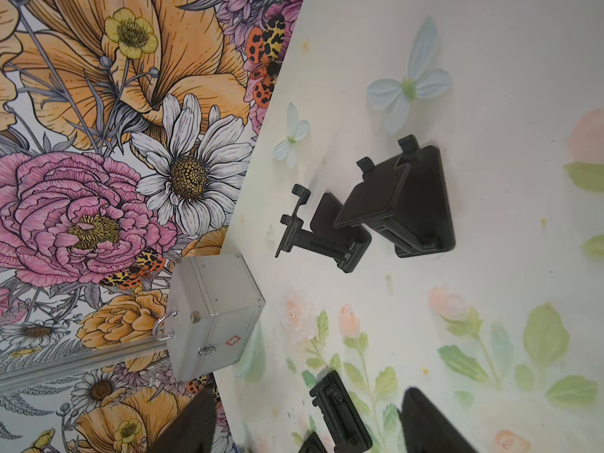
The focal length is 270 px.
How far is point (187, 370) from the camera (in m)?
0.630
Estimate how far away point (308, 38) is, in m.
0.466
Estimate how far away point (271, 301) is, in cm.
60.5
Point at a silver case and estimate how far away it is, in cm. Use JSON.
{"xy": [216, 300], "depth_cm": 56.4}
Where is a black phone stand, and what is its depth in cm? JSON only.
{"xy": [399, 203], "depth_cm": 23.7}
